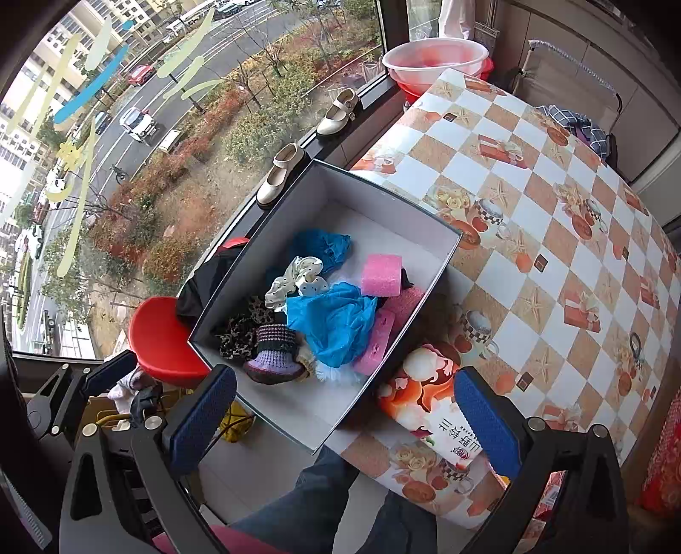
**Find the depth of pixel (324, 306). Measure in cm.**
The range from the camera to pixel (324, 306) is 26.8 cm.

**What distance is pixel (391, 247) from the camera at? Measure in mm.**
Pixel (391, 247) sits 362 mm from the camera.

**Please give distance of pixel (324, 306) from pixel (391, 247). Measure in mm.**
The direct distance between pixel (324, 306) and pixel (391, 247) works out to 150 mm.

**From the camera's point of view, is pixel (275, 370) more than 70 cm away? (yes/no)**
No

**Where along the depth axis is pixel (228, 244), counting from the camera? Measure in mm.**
The distance between the lens and pixel (228, 244) is 711 mm.

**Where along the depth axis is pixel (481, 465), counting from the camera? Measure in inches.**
Pixel (481, 465) has a depth from the camera of 10.9 in.

